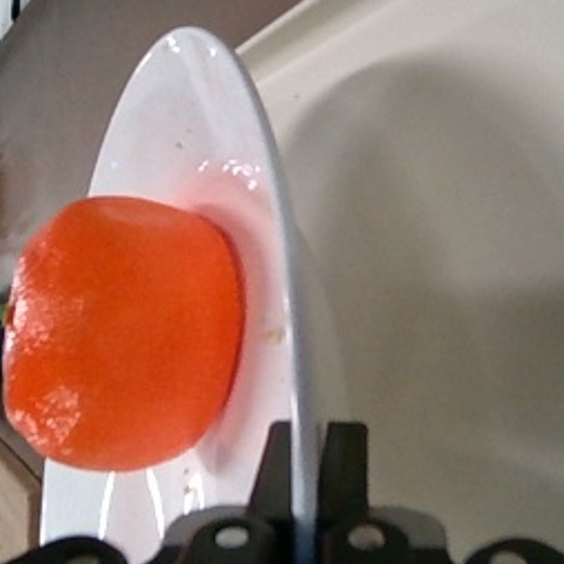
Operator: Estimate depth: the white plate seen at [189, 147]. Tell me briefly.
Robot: The white plate seen at [189, 147] has a depth from the camera of 22.9 centimetres.
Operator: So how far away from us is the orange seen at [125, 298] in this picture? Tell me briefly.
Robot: The orange seen at [125, 298] has a depth from the camera of 20.1 centimetres.
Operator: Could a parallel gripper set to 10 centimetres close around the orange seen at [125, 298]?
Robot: yes
